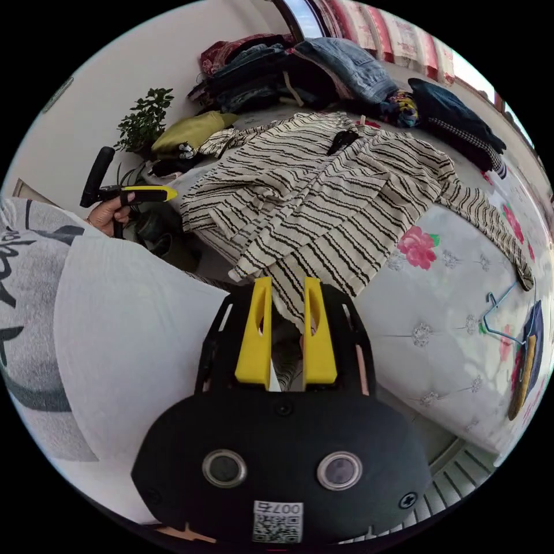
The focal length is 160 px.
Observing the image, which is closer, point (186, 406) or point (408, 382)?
point (186, 406)

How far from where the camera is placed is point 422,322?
0.171 meters

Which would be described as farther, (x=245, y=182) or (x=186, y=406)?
(x=245, y=182)

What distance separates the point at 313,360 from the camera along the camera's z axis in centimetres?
6.4

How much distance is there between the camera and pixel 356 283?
20.8 cm

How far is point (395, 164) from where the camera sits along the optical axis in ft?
0.813

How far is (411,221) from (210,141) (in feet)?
2.128

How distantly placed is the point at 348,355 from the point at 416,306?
0.667 ft

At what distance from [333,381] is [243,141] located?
25.40 inches

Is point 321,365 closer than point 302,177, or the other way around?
point 321,365

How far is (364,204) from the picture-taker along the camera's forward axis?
237 mm

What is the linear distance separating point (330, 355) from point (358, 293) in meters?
0.165

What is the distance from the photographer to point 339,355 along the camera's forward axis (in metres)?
0.065

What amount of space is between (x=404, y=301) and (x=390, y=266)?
56 millimetres

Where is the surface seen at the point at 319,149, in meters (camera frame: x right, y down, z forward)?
(0.100, -0.321, 0.308)

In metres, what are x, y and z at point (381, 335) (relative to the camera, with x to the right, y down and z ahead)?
(0.141, 0.073, 0.188)

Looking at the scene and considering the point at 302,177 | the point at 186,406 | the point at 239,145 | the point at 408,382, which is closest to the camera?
the point at 186,406

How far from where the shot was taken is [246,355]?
6.7 cm

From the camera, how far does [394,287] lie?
7.80 inches

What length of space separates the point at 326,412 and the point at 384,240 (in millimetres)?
253

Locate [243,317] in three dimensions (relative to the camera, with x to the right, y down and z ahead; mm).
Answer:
(-19, 19, 84)

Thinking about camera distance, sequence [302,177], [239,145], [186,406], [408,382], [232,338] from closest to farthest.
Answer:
1. [186,406]
2. [232,338]
3. [408,382]
4. [302,177]
5. [239,145]

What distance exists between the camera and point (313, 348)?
6.8cm
